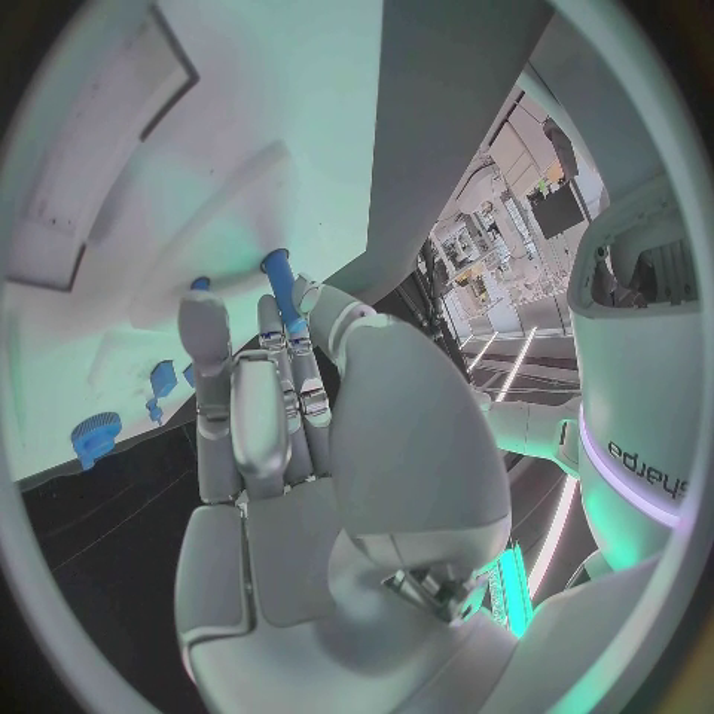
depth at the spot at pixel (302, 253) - 153 millimeters
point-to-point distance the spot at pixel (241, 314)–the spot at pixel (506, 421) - 492 millimeters
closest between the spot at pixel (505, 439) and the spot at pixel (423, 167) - The spot at pixel (423, 167)
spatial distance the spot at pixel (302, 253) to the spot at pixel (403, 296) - 587 millimeters
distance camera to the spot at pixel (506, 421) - 346 millimeters
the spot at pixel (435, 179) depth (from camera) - 171 millimeters
